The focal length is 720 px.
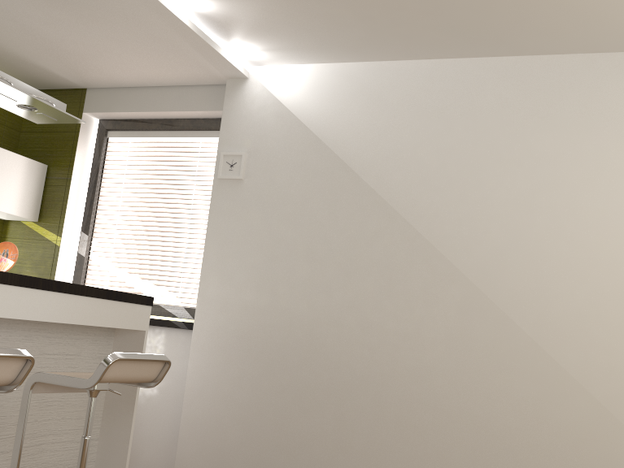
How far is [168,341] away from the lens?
4813mm

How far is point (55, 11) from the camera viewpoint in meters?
4.09

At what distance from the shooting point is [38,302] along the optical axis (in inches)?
131

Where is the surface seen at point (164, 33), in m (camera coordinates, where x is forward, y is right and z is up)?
(4.23, -0.87, 1.18)

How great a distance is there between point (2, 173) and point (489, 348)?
3.45m

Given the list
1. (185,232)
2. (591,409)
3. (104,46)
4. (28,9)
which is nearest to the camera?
(591,409)

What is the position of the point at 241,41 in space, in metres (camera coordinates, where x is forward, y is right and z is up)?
(4.44, -0.44, 1.19)

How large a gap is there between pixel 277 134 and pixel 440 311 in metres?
1.56

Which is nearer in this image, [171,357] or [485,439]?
[485,439]

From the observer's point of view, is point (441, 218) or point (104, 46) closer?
point (441, 218)

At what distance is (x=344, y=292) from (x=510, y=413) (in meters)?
1.15

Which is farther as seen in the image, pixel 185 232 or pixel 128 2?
pixel 185 232

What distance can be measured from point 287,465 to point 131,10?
2.75 meters

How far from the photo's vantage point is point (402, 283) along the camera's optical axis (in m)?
4.21

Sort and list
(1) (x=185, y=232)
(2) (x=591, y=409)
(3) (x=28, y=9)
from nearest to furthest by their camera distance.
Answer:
1. (2) (x=591, y=409)
2. (3) (x=28, y=9)
3. (1) (x=185, y=232)

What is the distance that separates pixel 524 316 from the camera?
12.9 ft

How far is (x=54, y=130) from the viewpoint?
18.0 feet

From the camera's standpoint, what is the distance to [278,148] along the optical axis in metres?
4.65

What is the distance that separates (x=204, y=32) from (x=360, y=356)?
2.16m

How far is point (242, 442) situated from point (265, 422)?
20 centimetres

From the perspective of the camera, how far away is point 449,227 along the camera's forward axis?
4.16 meters

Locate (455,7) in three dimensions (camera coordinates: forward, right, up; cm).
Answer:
(370, 74, 117)

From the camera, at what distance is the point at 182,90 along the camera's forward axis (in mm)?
5130
